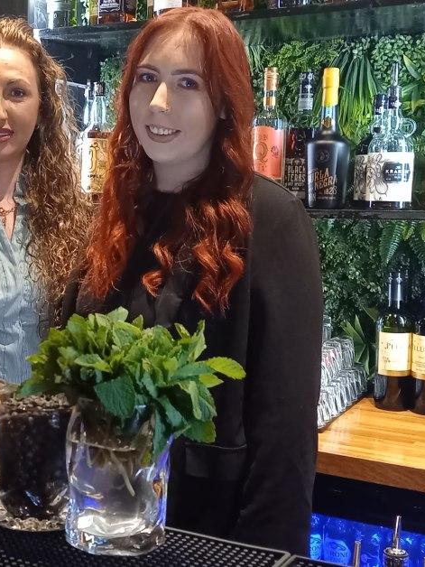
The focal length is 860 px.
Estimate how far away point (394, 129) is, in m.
1.976
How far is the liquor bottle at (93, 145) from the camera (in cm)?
231.8
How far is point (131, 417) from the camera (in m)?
0.720
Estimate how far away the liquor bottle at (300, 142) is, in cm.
212.7
